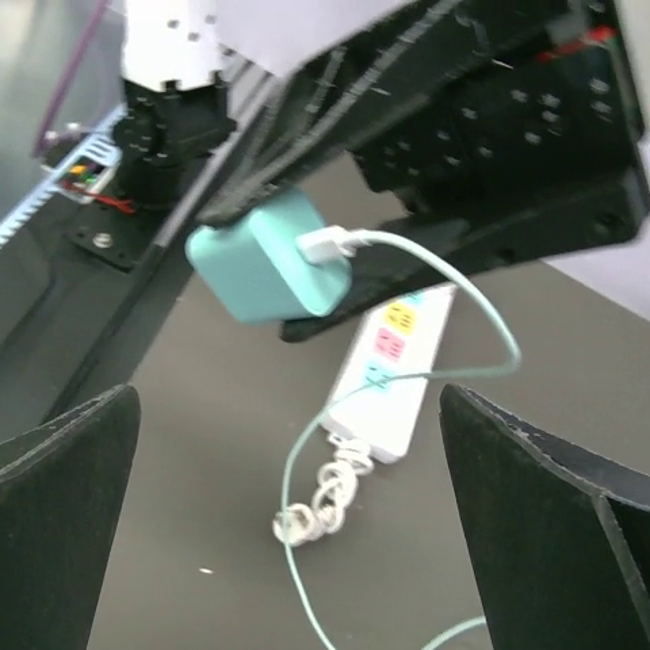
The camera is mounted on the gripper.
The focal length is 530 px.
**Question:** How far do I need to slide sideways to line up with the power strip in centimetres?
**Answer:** Just about 9.3 cm to the right.

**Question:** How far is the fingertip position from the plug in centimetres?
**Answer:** 4.6 cm.

